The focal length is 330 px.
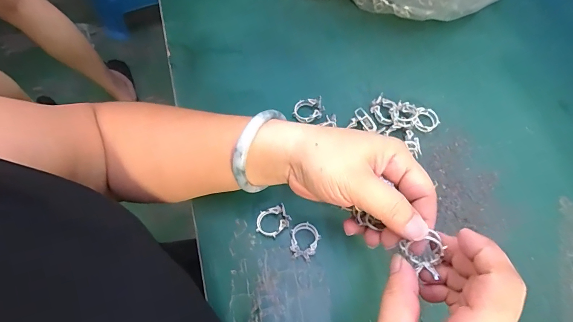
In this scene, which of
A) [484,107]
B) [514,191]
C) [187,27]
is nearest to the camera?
[514,191]

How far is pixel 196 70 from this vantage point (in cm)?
37.5

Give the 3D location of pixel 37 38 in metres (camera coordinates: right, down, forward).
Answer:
(-0.648, -0.321, 0.859)

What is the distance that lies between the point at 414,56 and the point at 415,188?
0.743ft

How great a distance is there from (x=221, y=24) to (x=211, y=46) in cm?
3.4

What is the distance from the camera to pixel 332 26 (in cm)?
40.0

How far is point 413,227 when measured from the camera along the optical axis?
8.00 inches

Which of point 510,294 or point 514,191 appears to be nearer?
point 510,294

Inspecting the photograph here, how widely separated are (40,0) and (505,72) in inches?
38.93

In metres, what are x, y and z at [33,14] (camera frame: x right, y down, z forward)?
(-0.614, -0.356, 0.798)

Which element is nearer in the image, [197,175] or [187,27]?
[197,175]

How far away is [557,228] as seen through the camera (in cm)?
30.8

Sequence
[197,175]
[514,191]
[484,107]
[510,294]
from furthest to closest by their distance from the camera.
[484,107]
[514,191]
[197,175]
[510,294]

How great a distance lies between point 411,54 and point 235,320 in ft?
1.109

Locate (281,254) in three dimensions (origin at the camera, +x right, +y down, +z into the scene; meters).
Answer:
(-0.005, 0.085, 0.300)

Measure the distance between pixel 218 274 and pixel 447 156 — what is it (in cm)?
25.3

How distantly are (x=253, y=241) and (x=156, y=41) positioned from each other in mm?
1236

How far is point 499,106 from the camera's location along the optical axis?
35.8cm

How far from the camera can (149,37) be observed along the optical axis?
1.281 m

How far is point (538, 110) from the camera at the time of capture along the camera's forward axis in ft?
1.167

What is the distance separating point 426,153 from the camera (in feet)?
1.102

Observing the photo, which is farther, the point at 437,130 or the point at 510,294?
the point at 437,130

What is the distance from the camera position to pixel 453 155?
0.339m
